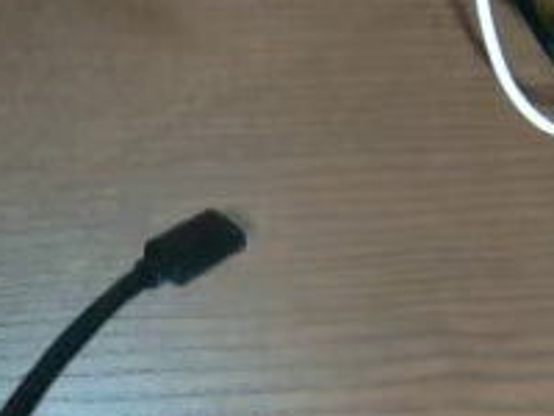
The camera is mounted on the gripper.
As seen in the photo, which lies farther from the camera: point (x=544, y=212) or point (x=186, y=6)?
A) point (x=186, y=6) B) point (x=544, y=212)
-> B
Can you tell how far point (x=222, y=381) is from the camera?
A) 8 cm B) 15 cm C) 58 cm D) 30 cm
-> D
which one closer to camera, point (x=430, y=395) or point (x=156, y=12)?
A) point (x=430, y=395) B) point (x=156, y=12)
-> B
